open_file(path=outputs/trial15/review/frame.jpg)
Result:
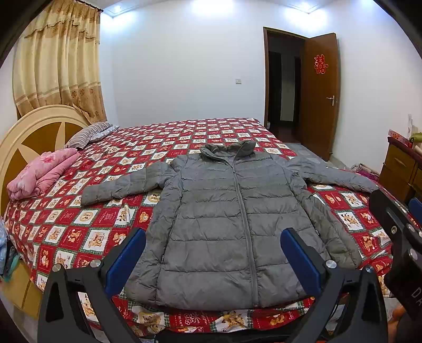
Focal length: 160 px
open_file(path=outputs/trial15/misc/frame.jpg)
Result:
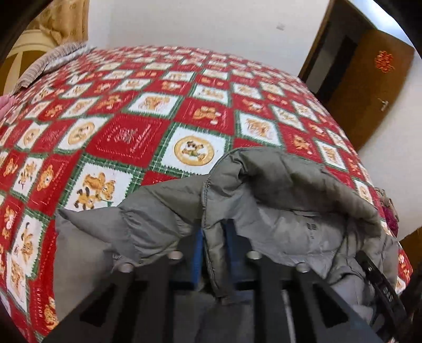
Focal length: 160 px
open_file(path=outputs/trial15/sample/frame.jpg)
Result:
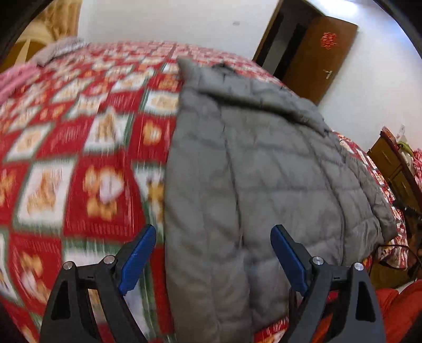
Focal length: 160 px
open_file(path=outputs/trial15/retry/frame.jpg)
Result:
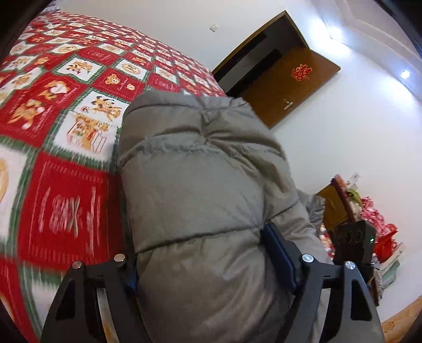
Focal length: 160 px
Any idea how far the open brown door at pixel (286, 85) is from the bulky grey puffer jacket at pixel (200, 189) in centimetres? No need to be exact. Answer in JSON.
{"estimate_cm": 267}
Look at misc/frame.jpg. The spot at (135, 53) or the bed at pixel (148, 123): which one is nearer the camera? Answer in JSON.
{"estimate": "bed at pixel (148, 123)"}
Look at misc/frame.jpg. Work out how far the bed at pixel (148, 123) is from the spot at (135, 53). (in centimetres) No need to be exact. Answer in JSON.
{"estimate_cm": 69}
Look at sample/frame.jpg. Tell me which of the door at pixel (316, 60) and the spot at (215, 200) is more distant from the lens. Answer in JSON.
{"estimate": "door at pixel (316, 60)"}
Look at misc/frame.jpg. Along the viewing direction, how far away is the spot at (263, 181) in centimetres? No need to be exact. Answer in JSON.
{"estimate_cm": 15}
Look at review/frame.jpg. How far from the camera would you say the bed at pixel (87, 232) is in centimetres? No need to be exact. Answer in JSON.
{"estimate_cm": 38}
